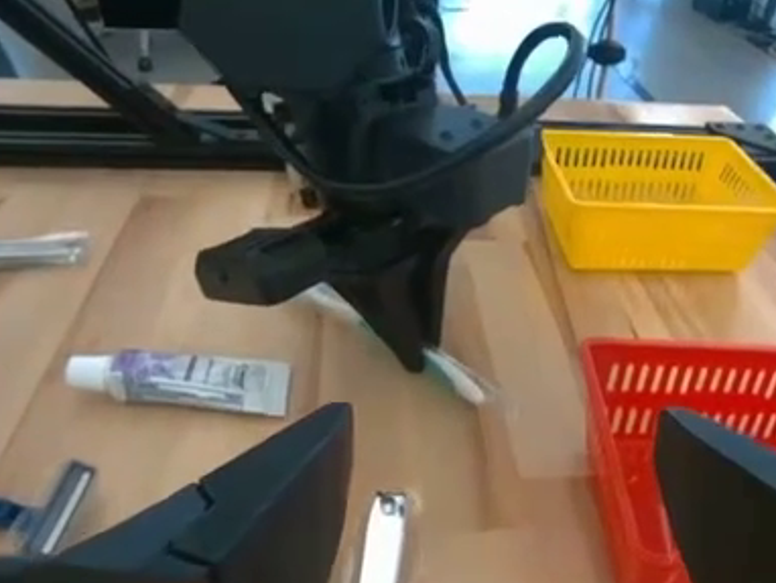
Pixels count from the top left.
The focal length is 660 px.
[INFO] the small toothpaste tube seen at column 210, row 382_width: 24 millimetres
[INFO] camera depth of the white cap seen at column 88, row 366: 310 millimetres
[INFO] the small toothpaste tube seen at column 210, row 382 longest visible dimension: 103 millimetres
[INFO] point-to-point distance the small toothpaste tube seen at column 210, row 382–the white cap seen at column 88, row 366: 57 millimetres
